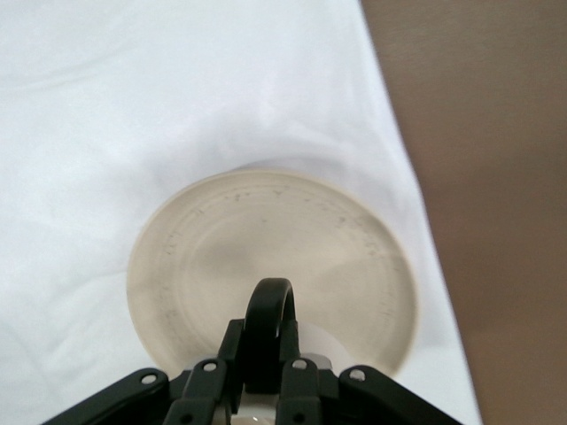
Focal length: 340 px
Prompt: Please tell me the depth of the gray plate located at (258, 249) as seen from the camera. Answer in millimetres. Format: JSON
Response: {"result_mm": 271}

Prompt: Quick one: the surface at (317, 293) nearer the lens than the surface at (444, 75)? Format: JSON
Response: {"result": false}

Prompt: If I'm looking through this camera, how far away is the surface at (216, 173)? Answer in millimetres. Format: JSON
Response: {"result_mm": 260}

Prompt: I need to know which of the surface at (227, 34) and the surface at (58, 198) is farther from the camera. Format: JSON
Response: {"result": "surface at (58, 198)"}

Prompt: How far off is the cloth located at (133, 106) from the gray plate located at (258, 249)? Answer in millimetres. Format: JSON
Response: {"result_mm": 142}

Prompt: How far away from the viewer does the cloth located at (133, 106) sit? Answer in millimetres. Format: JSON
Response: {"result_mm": 253}

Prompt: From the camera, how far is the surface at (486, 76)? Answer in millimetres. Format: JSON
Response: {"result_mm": 223}

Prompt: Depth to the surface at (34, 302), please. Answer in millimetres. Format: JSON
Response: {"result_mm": 321}

